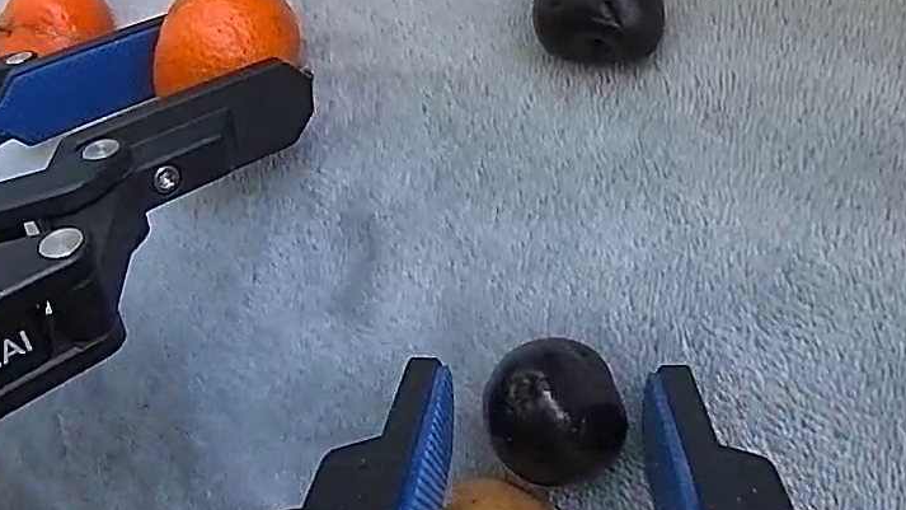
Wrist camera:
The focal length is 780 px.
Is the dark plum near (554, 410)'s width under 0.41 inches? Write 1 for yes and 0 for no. 0
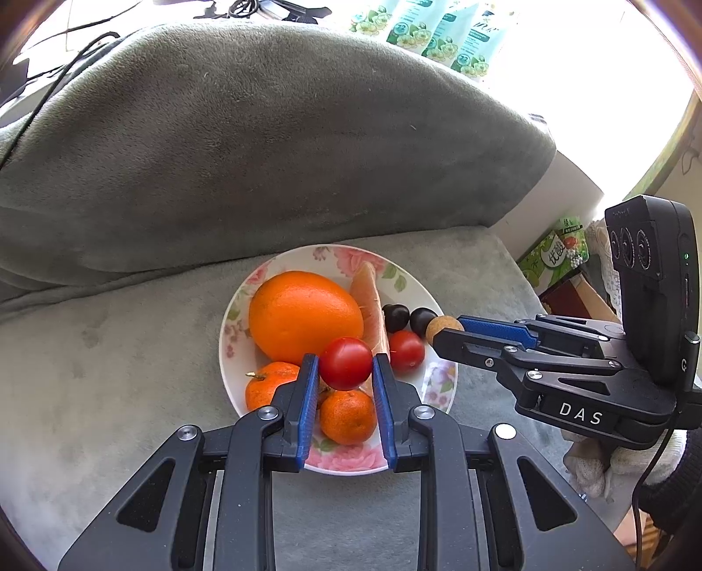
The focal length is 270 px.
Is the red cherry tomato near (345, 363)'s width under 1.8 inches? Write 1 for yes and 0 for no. 1
